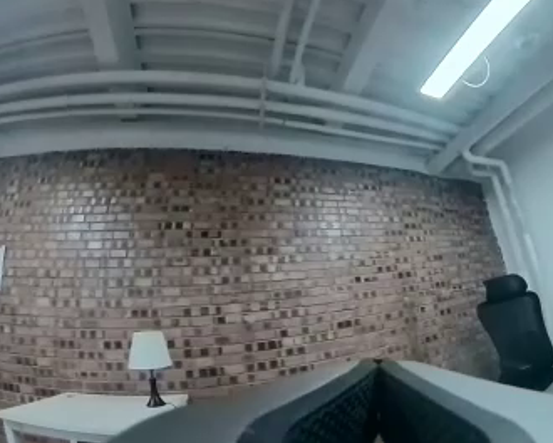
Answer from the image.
[request] Does the point at (444, 161) fall at a range of less than 10 feet from the camera? (Y/N)
[reply] Y.
[request] Does the point at (146, 334) fall at a range of less than 5.2 feet from the camera? (Y/N)
[reply] Y.
[request] Does the point at (391, 183) fall at a range of less than 3 feet from the camera? (Y/N)
[reply] N.
[request] Does the point at (344, 208) fall at a range of less than 3.3 feet from the camera? (Y/N)
[reply] N.
